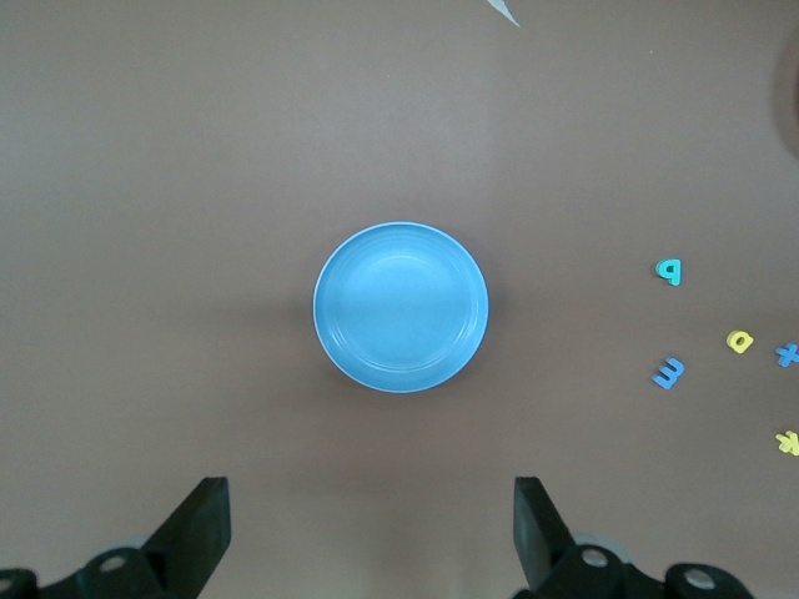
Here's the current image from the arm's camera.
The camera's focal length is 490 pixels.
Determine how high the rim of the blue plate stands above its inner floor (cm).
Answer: 1.7 cm
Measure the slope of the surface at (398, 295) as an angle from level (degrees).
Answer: 2°
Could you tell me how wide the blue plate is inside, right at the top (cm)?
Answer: 18.5 cm
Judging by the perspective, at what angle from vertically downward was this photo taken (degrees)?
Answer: 11°
